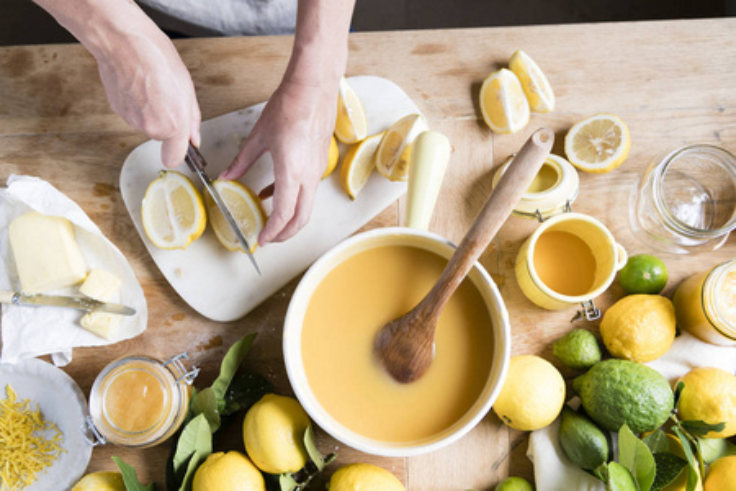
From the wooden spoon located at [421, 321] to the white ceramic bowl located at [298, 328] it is 4.6 inches.
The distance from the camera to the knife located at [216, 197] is 37.3 inches.
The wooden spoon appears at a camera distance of 34.6 inches.
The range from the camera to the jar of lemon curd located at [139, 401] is 36.3 inches.
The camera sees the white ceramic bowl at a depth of 35.4 inches.
